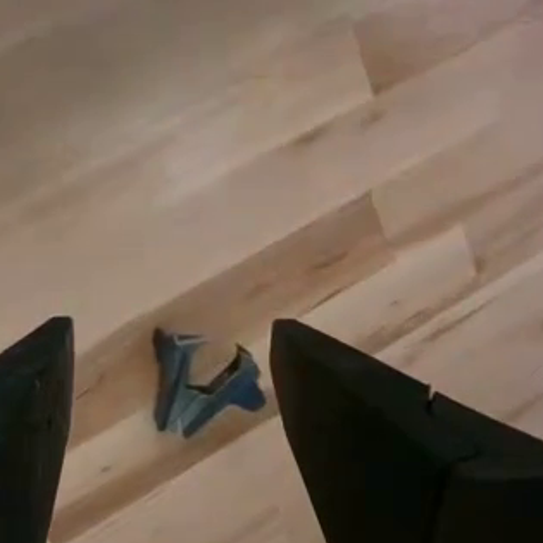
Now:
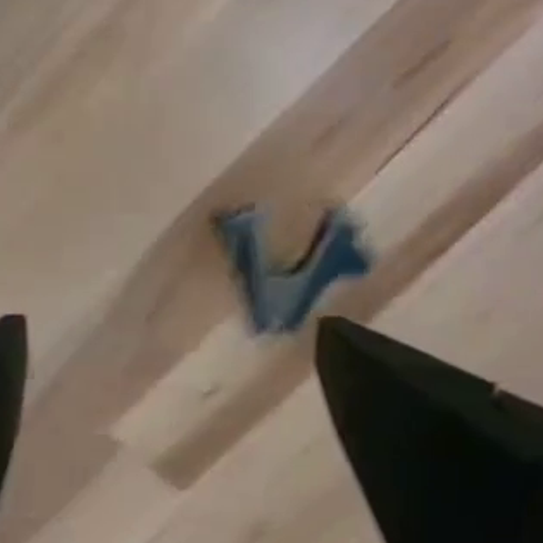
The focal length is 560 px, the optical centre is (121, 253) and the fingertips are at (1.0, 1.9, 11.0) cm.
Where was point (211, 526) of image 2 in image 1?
out of view
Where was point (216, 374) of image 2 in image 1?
[116, 455]
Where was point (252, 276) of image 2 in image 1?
[179, 382]
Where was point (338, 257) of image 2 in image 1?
[242, 389]
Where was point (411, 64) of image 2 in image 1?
[319, 261]
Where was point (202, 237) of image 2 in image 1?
[143, 342]
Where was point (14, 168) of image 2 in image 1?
[16, 245]
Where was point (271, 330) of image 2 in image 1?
[171, 430]
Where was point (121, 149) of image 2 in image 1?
[105, 257]
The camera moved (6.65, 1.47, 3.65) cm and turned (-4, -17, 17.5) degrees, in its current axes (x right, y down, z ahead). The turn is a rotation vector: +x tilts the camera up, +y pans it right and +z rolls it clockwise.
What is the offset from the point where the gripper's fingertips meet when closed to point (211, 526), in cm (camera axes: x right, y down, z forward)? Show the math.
Same point in image 1: out of view, so can't triangulate
Depth ≈ 24.5 cm
Right of the camera = (x - centre x) × depth / focal length = (211 - 121) × 24.5 / 560 = 3.9 cm
Down from the camera = (y - centre y) × depth / focal length = (526 - 253) × 24.5 / 560 = 11.9 cm
Offset = (right, down, depth) - fingertips = (3.9, 11.9, 24.5) - (1.0, 1.9, 11.0) = (2.9, 10.0, 13.5) cm
Between the fingers? no
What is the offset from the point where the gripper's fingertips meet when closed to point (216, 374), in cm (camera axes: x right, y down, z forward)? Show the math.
Same point in image 1: (116, 455)
Lens distortion: small
With the camera's turn undone = (116, 455) rotated by (4, 17, -17.5) degrees = (341, 389)
Shift in x = 341 - 216 = 125 px
Pixels from centre = 341 - 121 = 220 px
Depth = (focal length × move right - pixels from centre × move ahead) / shift = (560 × 6.65 - 220 × 3.65) / 125 = (3724 - 803) / 125 = 2921 / 125 = 23.4 cm
Right of the camera = (x - centre x) × depth / focal length = (216 - 121) × 23.4 / 560 = 4.0 cm
Down from the camera = (y - centre y) × depth / focal length = (374 - 253) × 23.4 / 560 = 5.1 cm
Offset = (right, down, depth) - fingertips = (4.0, 5.1, 23.4) - (1.0, 1.9, 11.0) = (3.0, 3.2, 12.4) cm
Between the fingers? no
